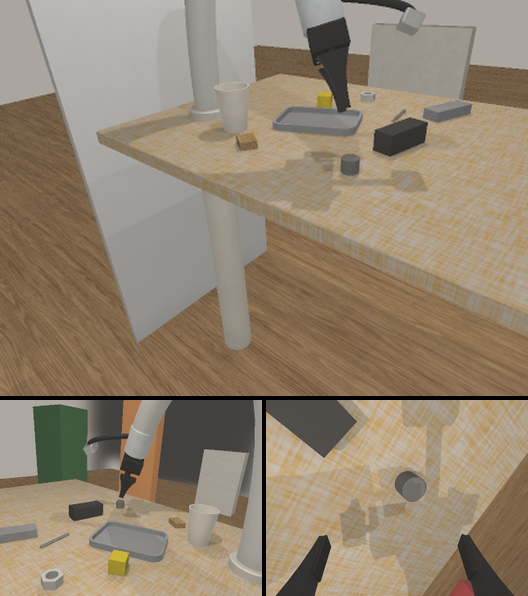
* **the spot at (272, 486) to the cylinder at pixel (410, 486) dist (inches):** 5.4
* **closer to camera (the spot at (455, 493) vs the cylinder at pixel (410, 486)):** cylinder at pixel (410, 486)
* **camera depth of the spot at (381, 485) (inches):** 8.7
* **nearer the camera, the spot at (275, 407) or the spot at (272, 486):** spot at (275, 407)
